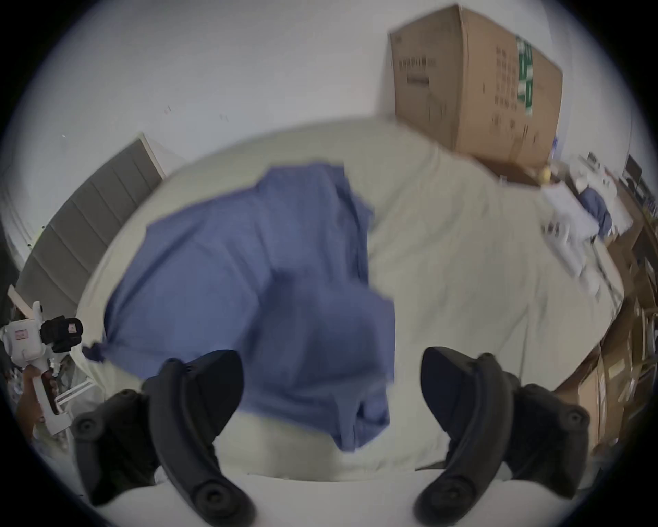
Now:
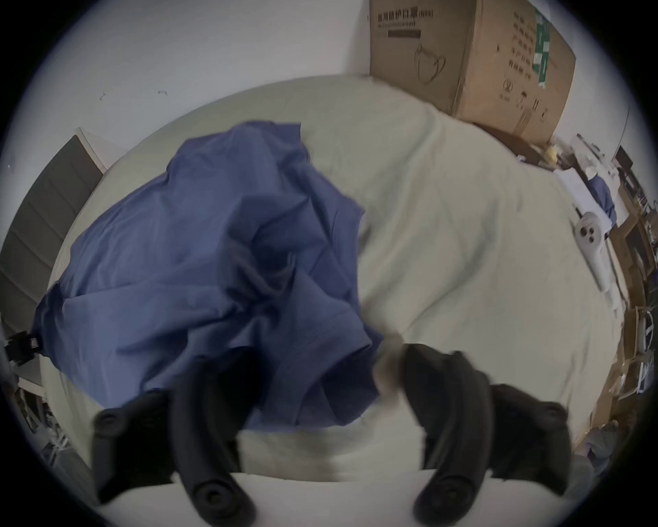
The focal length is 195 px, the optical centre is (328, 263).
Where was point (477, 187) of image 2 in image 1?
[451, 199]
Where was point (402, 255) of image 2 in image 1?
[394, 229]
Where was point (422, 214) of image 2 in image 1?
[408, 213]
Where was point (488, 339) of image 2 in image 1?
[441, 268]
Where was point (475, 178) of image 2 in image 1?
[451, 195]
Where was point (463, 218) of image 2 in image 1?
[434, 215]
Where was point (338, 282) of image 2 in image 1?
[361, 236]
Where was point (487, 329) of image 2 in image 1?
[441, 264]
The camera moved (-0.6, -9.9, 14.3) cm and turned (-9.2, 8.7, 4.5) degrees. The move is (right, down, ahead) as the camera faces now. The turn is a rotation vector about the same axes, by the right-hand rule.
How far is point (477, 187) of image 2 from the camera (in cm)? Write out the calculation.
Match in image 1: (451, 199)
Lens distortion: too large to triangulate
Estimated depth ≈ 18.1 cm
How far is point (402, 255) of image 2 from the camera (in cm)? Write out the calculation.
Match in image 1: (394, 229)
Lens distortion: small
With the camera's turn undone = (394, 229) rotated by (9.2, -8.7, -4.5) degrees = (360, 193)
Disparity in y = 193 - 255 = -62 px
Pixels from centre = 193 - 263 = -70 px
Depth = (focal length * move down - pixels from centre * move ahead) / disparity = (195 * (-9.9) - (-70) * 14.3) / (-62) = (-1930.5 - (-1001)) / (-62) = -929.5 / (-62) = 15.0 cm
